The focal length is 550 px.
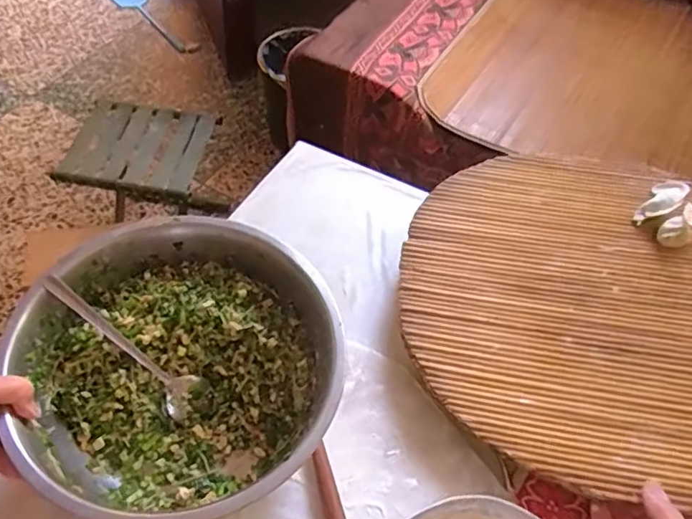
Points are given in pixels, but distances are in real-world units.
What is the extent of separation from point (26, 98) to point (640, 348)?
180.0 cm

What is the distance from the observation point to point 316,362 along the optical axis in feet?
1.560

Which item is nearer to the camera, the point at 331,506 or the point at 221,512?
the point at 221,512

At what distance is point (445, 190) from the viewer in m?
0.660

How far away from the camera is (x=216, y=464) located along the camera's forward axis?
468 millimetres

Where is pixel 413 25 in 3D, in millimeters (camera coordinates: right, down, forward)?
(130, -476, 1201)

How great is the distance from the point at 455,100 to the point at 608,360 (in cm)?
70.9

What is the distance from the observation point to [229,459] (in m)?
0.476

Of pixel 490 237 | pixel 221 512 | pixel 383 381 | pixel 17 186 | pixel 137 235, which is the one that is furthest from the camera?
pixel 17 186

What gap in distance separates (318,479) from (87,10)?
6.963ft

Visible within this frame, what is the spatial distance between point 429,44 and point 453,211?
0.646 metres

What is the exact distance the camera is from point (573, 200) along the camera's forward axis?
670 millimetres

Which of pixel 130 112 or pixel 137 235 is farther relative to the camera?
pixel 130 112

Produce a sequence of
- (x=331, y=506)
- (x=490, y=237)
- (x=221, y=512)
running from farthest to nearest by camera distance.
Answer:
(x=490, y=237) → (x=331, y=506) → (x=221, y=512)

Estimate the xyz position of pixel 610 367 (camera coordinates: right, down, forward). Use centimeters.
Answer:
(24.1, 10.2, 54.2)

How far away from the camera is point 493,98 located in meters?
1.150

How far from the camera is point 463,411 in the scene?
490 millimetres

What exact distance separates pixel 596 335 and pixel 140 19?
2.009 metres

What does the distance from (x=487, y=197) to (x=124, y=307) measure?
41.6cm

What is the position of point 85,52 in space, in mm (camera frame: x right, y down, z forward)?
(-879, -694, 1814)

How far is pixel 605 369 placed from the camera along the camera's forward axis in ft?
1.770

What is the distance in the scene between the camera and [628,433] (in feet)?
1.642

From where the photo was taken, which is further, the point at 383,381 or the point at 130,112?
the point at 130,112
